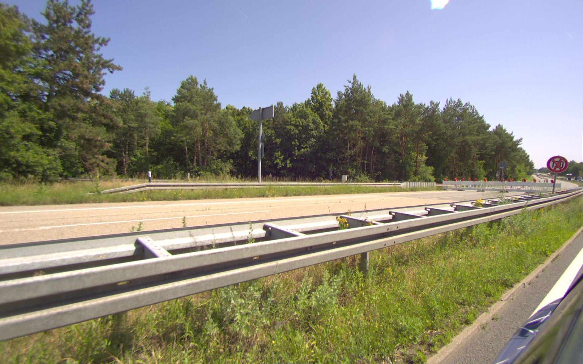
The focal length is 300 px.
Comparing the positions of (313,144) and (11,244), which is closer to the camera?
(11,244)

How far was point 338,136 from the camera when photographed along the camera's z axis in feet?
144

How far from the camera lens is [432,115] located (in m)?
45.8

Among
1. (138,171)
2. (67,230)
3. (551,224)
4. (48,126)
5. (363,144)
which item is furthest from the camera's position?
(363,144)

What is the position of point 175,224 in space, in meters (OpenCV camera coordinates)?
(-2.54, 1.01, 6.82)

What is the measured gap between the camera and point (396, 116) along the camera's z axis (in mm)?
48195

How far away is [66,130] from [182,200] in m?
10.8

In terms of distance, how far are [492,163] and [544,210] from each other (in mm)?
79978

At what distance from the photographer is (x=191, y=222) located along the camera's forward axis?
7005 millimetres

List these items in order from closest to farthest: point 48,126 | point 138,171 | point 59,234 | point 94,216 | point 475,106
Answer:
point 59,234
point 94,216
point 48,126
point 138,171
point 475,106

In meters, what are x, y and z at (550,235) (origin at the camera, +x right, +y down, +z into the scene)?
(6.18, 1.29, 7.07)

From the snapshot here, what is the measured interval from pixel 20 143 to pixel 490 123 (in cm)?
7112

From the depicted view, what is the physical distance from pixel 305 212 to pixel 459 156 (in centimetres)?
6204

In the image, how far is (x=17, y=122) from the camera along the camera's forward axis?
14724mm

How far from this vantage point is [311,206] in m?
11.6

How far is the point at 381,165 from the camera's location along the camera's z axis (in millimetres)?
54870

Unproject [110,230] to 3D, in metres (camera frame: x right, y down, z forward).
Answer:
(-3.52, 0.98, 5.99)

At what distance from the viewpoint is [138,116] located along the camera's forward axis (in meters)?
44.2

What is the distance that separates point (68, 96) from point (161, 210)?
41.9ft

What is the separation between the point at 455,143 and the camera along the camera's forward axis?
2546 inches

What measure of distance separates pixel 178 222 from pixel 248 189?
9964 mm

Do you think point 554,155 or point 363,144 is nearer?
point 554,155
